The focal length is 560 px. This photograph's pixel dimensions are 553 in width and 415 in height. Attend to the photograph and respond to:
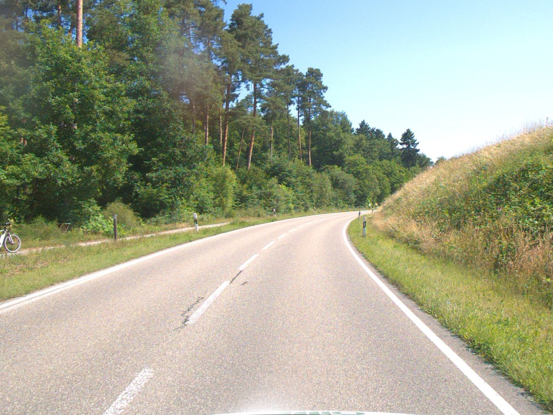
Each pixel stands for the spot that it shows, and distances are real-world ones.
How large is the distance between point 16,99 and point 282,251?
50.8 feet

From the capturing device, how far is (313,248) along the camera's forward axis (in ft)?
63.0

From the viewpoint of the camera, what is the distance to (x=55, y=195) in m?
33.5

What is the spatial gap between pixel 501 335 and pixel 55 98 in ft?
92.6

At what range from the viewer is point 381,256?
15.0 meters

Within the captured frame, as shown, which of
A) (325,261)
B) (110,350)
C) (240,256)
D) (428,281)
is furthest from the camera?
(240,256)

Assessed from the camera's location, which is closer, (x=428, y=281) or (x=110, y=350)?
(x=110, y=350)

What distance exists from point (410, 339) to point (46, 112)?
1086 inches

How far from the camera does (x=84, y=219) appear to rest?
106 feet

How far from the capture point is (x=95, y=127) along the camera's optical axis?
29.2m

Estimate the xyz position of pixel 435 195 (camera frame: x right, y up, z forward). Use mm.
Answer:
(7486, 535, 26088)

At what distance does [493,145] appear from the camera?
78.3 ft

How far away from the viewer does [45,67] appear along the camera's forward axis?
27.5 meters

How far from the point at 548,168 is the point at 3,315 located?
13.7 meters

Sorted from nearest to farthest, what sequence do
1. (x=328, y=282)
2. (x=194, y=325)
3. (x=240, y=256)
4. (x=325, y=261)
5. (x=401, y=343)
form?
1. (x=401, y=343)
2. (x=194, y=325)
3. (x=328, y=282)
4. (x=325, y=261)
5. (x=240, y=256)

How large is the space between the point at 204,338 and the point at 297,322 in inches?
55.4

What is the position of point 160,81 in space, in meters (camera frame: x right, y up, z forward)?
(-9.27, 9.60, 44.77)

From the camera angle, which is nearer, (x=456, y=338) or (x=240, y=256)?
(x=456, y=338)

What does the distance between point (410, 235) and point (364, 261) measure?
6886mm

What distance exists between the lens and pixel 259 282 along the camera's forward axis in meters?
10.7

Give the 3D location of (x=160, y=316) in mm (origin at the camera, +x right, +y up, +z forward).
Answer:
(-1549, -1395, 7537)

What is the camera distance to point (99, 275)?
1144 centimetres
